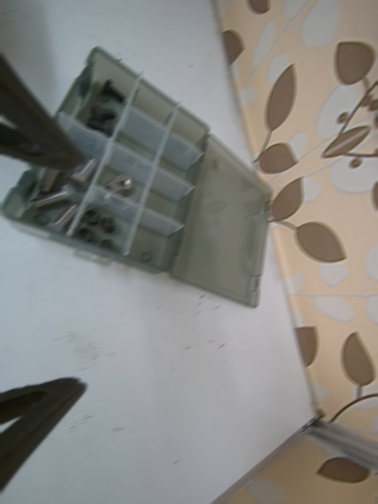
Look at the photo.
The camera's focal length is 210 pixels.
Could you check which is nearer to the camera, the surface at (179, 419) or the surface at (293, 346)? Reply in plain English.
The surface at (179, 419) is the nearer one.
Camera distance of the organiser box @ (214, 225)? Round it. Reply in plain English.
About 17 inches.
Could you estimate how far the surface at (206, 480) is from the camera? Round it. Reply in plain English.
Close to 12 inches.
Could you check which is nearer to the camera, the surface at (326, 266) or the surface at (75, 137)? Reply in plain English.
the surface at (75, 137)
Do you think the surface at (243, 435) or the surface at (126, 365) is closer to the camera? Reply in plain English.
That's the surface at (126, 365).
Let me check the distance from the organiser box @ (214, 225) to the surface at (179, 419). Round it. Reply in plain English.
Estimated: 13 inches.
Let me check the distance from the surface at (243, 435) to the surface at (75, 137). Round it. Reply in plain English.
Estimated: 21 inches.
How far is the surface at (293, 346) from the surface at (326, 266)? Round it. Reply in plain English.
Close to 8 inches.
